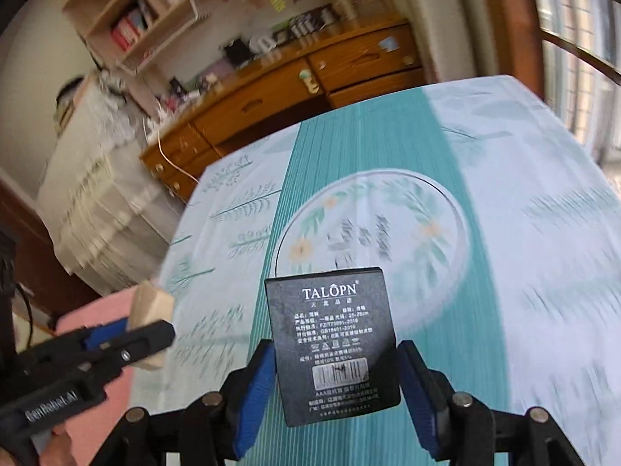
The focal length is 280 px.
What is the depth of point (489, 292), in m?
0.192
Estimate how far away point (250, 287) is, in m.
0.296
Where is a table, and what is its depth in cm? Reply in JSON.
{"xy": [560, 279], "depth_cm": 16.7}
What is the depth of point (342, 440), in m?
0.181
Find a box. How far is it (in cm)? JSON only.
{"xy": [151, 306], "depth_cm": 14.4}
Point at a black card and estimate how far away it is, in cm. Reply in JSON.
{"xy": [333, 347], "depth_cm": 10.9}
